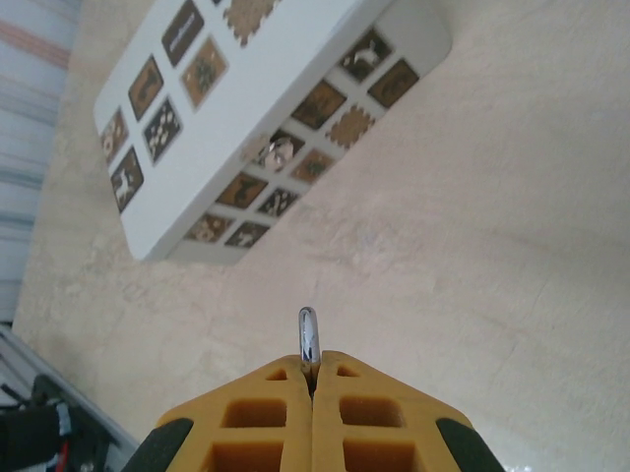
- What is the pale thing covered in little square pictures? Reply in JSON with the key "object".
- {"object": "box"}
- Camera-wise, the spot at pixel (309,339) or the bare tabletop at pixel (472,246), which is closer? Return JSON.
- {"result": "spot at pixel (309,339)"}
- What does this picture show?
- A yellow-orange gripper holds a small shiny metal piece above a beige mottled surface, with a decorated white box lying nearby.
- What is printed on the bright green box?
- The box is white, not green, and it is printed with brown, tan and black square pictures.
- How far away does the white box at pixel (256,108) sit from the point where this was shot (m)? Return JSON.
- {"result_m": 0.211}
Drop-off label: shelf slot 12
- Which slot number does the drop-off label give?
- Slot 12
